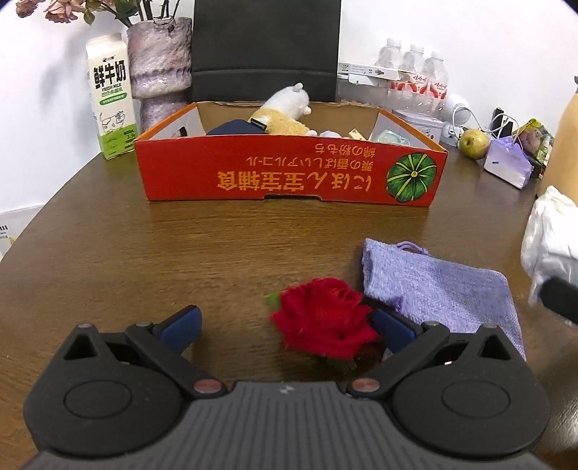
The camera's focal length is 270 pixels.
[request] Tell me the distance from the viewpoint to the spot at (302, 150).
[reply] 23.8 cm.
[request] How far does the camera sit from the spot at (454, 224)?
[reply] 26.1 cm.
[request] The spot at (330, 43) — depth?
[reply] 36.5 cm.
